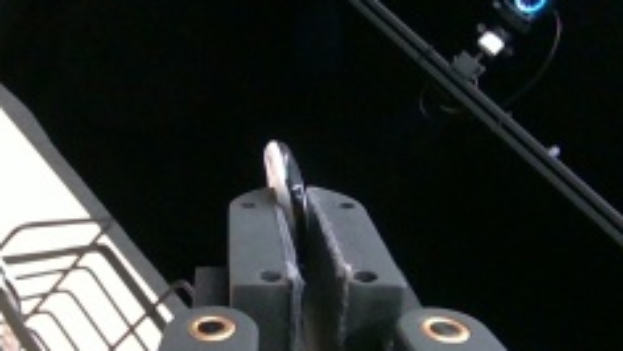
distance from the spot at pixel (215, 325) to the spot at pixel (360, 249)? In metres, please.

0.026

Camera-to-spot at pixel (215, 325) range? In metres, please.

0.071

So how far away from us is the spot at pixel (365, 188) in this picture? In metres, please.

1.249

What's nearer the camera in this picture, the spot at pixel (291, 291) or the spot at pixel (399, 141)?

spot at pixel (291, 291)

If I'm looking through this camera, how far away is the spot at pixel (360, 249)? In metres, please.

0.087

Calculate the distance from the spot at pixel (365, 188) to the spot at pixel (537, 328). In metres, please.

0.427

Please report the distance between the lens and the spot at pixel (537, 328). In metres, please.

1.150

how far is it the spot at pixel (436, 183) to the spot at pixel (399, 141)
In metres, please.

0.114

